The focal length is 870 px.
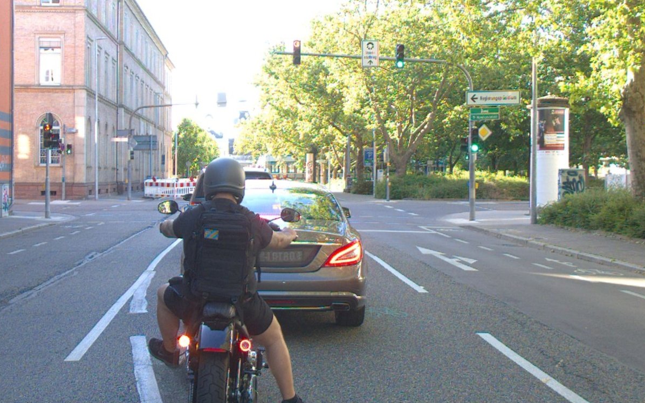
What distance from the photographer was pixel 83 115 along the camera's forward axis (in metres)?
47.2

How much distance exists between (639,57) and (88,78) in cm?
3517

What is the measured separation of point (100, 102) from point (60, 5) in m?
6.87

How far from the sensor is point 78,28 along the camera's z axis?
47040 mm

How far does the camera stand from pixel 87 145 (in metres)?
47.9

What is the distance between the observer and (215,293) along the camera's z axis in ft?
15.8

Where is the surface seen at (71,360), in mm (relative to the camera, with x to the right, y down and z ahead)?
(-2081, 1254, 7137)

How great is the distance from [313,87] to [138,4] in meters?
15.8

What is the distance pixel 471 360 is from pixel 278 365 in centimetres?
254

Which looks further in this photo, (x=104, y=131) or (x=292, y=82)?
(x=292, y=82)

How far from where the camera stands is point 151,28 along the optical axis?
73785 mm

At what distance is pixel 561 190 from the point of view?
27.8m

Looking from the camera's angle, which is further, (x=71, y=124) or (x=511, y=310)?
(x=71, y=124)

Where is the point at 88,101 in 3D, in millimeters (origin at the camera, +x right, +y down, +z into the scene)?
(-13242, -5391, 48498)

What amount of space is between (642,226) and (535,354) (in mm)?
13731

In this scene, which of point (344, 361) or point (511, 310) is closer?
point (344, 361)

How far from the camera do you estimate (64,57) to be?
1855 inches

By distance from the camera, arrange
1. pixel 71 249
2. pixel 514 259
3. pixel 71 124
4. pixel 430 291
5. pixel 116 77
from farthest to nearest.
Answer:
pixel 116 77, pixel 71 124, pixel 71 249, pixel 514 259, pixel 430 291

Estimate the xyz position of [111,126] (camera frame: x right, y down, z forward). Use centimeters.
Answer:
(-1396, -474, 5672)

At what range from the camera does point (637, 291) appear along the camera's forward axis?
1249 cm

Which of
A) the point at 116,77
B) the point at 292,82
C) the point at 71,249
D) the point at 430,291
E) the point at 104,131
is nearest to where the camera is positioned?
the point at 430,291

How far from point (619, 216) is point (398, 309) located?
13.0m

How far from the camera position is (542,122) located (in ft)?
108
